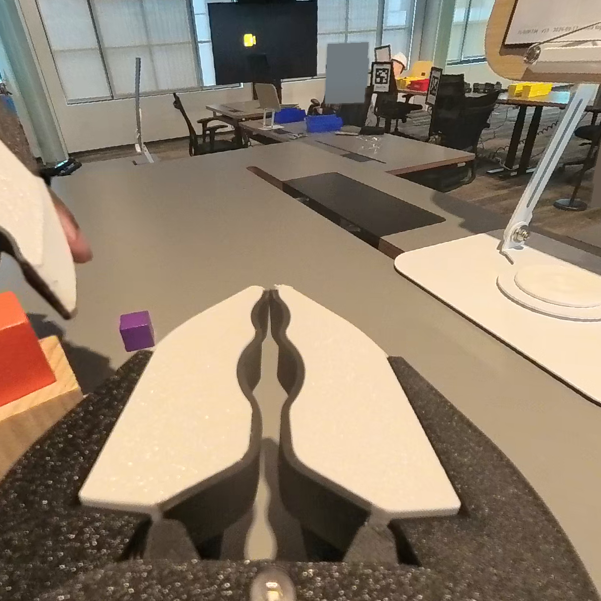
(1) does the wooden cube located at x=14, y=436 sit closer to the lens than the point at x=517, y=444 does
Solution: yes
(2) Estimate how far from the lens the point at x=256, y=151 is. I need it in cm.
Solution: about 83.0 cm
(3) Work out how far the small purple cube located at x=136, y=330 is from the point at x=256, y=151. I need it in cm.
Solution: about 64.2 cm
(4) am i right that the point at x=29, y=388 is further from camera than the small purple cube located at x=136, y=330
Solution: no
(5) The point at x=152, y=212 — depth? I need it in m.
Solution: about 0.534 m
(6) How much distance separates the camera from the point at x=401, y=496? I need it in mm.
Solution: about 64 mm
